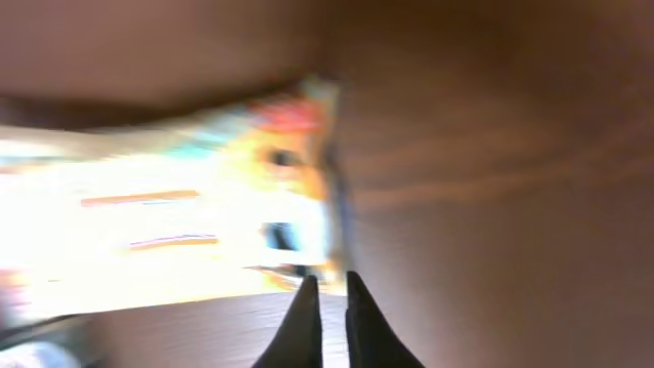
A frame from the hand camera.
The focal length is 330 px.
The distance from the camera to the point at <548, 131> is 218 mm.
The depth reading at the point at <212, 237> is 209 mm.
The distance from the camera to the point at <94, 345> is 229 mm.
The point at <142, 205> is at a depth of 204 mm.
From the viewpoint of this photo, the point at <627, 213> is 225 mm away.
